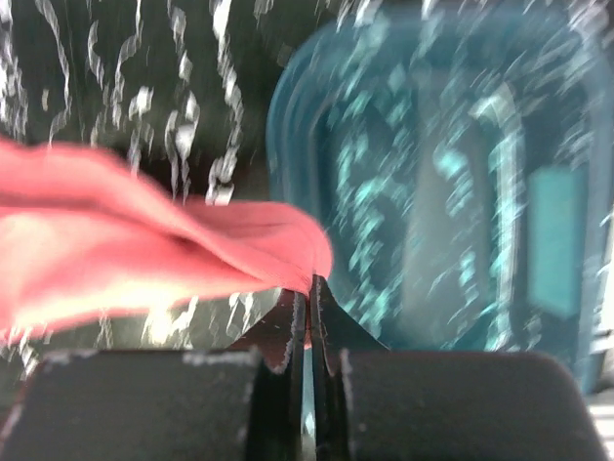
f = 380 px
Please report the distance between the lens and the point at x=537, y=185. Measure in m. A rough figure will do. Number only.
0.35
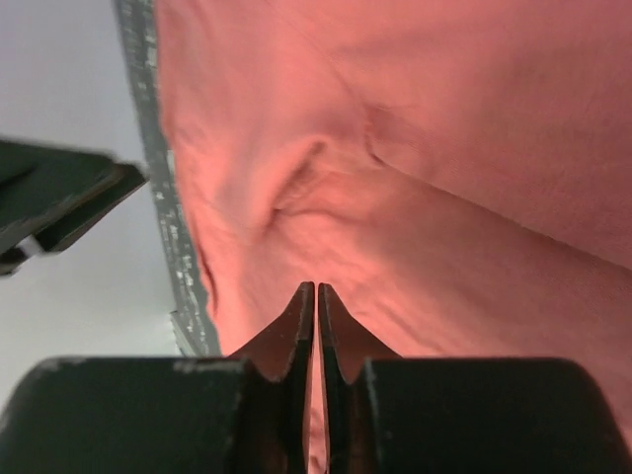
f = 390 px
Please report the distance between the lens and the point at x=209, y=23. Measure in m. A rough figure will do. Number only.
0.21
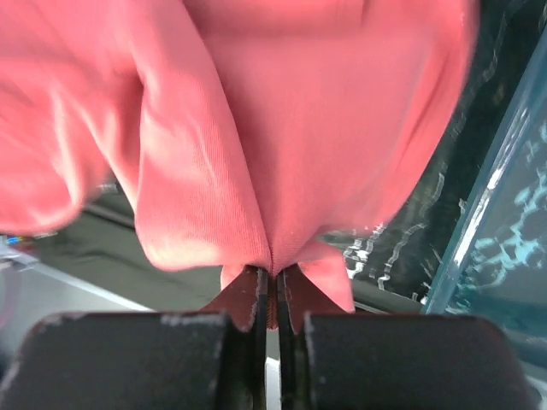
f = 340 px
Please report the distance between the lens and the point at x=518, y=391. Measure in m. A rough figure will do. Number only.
0.03
